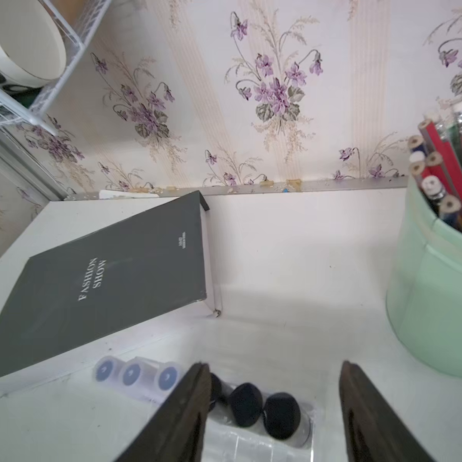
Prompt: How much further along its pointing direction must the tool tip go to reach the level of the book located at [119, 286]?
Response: ~0.176m

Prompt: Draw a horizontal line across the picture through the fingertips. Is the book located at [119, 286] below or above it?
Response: above

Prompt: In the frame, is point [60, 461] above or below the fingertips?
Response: below

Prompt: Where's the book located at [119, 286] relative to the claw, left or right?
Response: left

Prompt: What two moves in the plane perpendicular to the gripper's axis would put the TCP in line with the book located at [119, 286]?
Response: left by 0.176m and down by 0.101m

